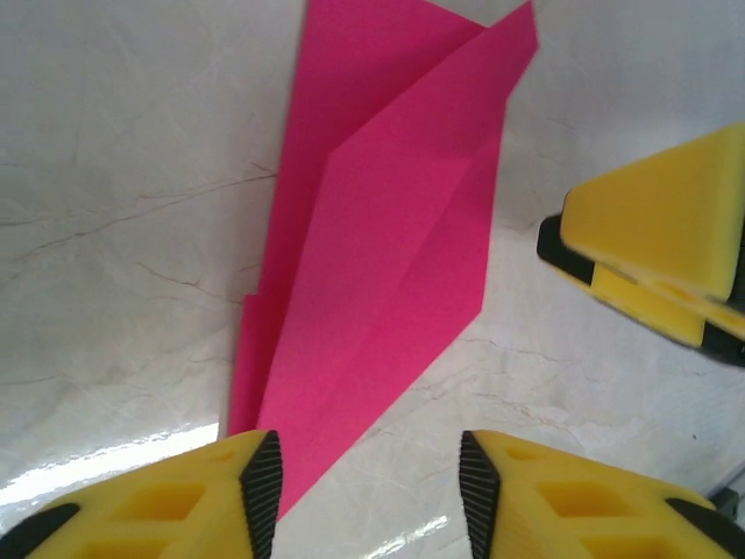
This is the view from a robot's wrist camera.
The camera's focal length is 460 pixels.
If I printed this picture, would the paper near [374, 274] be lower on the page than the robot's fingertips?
no
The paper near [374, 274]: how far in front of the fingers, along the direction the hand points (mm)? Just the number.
77
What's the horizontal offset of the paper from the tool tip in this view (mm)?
right by 2
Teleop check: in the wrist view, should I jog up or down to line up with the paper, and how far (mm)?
up by 4
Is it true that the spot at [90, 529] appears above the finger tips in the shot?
no
